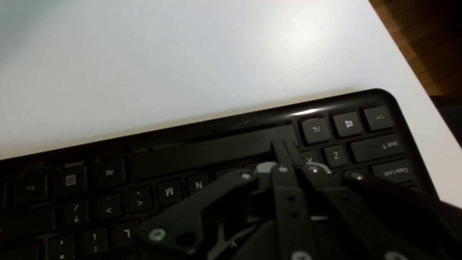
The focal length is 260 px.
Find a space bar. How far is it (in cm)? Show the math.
Pixel: (157, 163)
Edge pixels: (134, 168), (294, 134)
Size in the image = √((294 − 134)² + (168 − 134)²) = 164 px
Physical size ≈ 11.0 cm
Distance from the camera = focal length × physical size / size in the image = 260 × 11.0 / 164 = 17.4 cm
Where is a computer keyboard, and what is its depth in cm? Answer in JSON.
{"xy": [82, 191], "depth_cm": 16.6}
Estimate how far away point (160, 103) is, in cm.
20.0
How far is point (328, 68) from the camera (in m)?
0.21
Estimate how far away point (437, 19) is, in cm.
111.3
